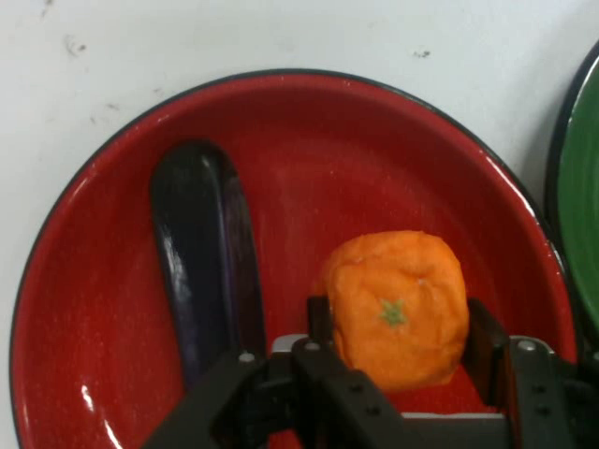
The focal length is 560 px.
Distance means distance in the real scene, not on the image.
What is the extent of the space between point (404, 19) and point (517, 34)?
2.08 inches

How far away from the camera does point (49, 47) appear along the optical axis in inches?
11.74

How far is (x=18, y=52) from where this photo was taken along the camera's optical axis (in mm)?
300

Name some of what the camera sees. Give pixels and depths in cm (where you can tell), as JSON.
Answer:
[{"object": "dark purple eggplant", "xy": [201, 266], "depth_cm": 23.2}, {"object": "orange fruit", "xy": [399, 308]}]

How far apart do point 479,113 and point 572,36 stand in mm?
54

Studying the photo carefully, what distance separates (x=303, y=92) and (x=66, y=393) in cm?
16.8

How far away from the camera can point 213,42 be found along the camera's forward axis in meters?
0.288

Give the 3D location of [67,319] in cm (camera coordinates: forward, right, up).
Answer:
(25.4, -10.3, -4.3)

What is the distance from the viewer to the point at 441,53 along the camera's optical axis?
0.894 ft

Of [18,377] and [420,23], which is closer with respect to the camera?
[18,377]

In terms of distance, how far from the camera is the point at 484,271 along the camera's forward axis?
0.248 meters

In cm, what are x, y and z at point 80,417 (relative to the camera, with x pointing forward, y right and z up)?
(25.6, -9.8, -8.7)

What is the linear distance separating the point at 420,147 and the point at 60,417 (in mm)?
196

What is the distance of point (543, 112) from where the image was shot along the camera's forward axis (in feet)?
0.854

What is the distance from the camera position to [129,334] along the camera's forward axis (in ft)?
0.881

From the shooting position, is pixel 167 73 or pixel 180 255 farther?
pixel 167 73

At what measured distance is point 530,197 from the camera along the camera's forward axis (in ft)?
0.747

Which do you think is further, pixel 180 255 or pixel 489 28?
pixel 489 28
